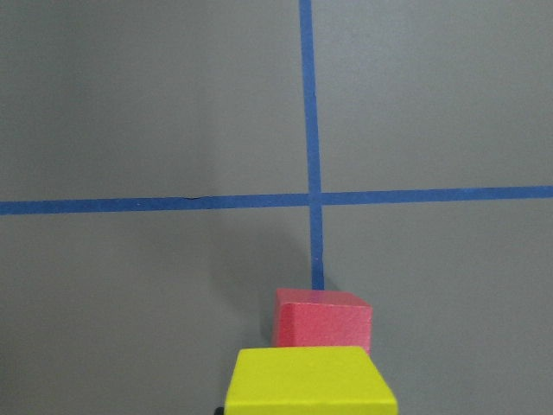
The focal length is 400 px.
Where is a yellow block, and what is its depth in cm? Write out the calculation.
Location: (279, 380)
Edges: (232, 380), (384, 380)
Span in the image = 384 - 232 = 152 px
True span ≈ 5.4 cm
Depth = focal length * true span / span in the image = 400 * 5.4 / 152 = 14.2 cm
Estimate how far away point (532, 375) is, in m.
0.32
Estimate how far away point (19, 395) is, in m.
0.30
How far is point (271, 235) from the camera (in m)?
0.31
